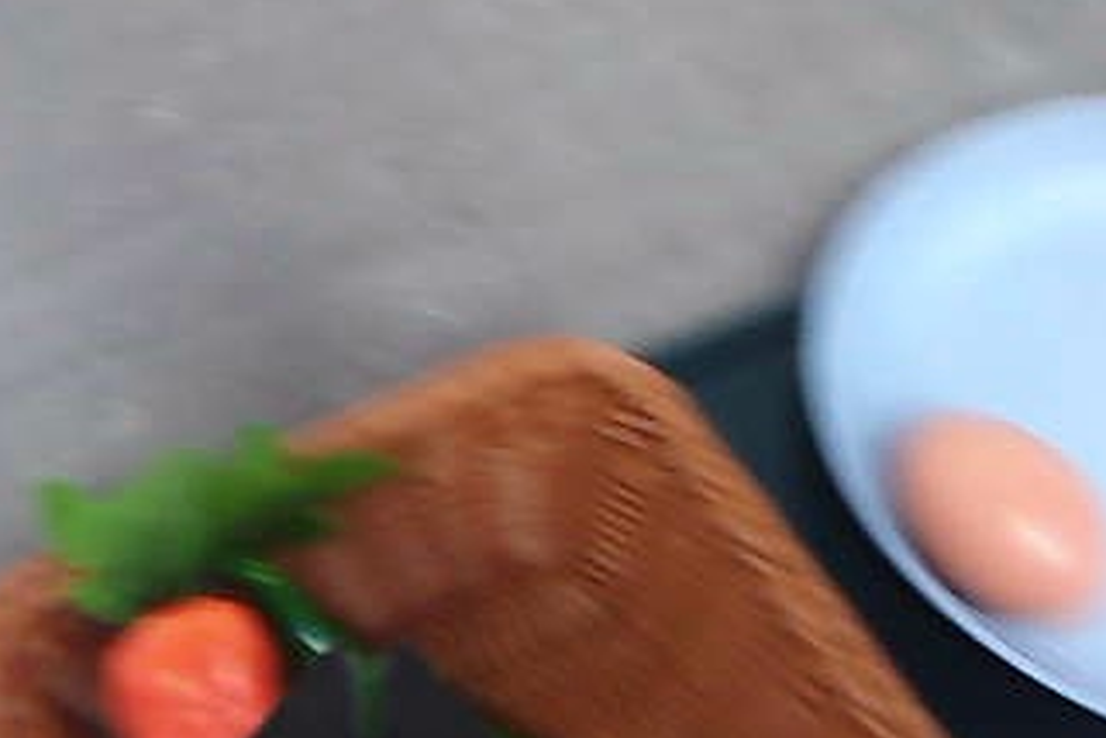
To crop away whatever lies beyond the carrot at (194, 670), on the side opposite the egg at (1007, 519), which edge of the image would you trim, right or left? Format: JSON
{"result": "left"}

If the egg at (1007, 519) were nudged slightly rightward in the image, would it get farther sideways from the carrot? Format: JSON
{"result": "yes"}

